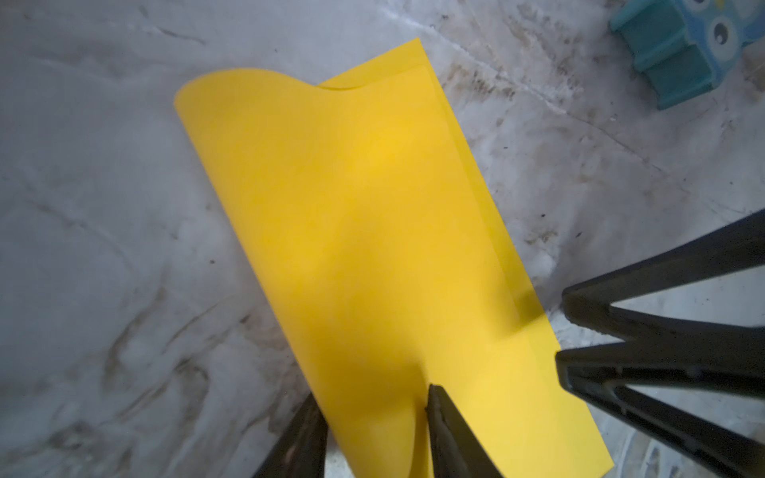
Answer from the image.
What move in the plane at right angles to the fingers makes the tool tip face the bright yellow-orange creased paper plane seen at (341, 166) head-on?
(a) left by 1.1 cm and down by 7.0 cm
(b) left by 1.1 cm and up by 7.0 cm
b
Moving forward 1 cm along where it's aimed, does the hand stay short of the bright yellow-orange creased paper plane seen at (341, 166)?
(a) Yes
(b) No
a
